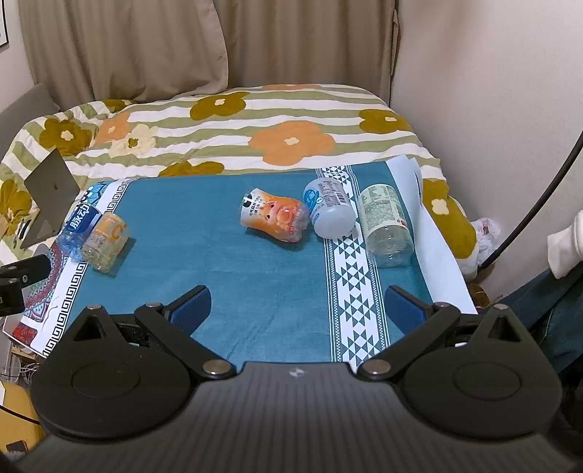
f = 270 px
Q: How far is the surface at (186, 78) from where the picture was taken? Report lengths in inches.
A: Measured from the camera, the surface at (186, 78) is 50.1 inches away.
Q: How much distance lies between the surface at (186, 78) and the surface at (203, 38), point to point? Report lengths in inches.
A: distance from the surface at (186, 78) to the surface at (203, 38) is roughly 10.8 inches
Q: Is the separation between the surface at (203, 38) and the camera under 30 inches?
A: No
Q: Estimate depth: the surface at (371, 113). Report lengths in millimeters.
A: The surface at (371, 113) has a depth from the camera of 1059 millimeters.
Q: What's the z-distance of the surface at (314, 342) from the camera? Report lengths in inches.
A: From the lens, the surface at (314, 342) is about 11.5 inches away.
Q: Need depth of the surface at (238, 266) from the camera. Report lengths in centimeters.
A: The surface at (238, 266) lies at roughly 36.7 centimeters from the camera.
